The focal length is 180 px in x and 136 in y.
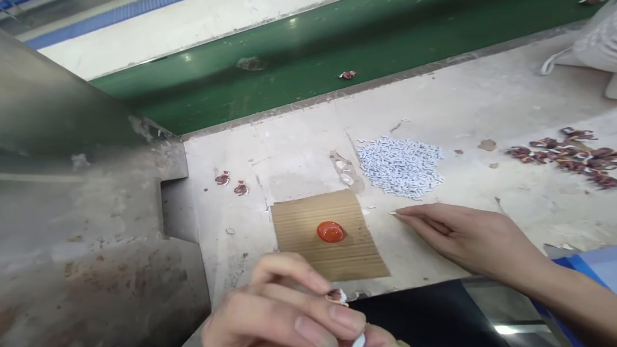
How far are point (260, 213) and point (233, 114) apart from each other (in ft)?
0.94

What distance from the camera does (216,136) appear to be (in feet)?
1.15

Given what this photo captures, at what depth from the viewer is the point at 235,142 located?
348 mm

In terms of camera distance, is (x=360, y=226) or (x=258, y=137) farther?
(x=258, y=137)

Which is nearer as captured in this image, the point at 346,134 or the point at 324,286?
the point at 324,286

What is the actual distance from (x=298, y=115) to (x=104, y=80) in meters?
0.65

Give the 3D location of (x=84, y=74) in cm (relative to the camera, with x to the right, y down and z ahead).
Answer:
(-76.2, -45.5, 45.0)

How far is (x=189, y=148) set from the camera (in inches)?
13.42

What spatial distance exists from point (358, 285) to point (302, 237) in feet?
0.34

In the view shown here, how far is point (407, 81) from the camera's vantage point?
39.7 cm

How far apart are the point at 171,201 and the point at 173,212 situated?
28 mm

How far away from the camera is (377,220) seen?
0.31m

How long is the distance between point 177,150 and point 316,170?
0.894 ft

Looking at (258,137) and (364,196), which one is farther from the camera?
(258,137)

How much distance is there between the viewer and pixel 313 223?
0.983ft

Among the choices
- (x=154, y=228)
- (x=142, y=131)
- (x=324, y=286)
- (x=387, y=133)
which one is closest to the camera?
(x=324, y=286)

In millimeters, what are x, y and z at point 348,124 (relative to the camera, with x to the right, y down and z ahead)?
(73, -124, 364)

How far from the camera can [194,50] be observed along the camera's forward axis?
464 mm

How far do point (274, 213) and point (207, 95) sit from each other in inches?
15.78

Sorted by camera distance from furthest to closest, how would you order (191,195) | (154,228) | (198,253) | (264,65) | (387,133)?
(264,65) → (387,133) → (191,195) → (198,253) → (154,228)

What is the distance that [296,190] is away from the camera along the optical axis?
1.053ft

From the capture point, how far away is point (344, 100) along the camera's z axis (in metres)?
0.38

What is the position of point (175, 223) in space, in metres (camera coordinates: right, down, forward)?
(-0.242, 0.123, 0.297)
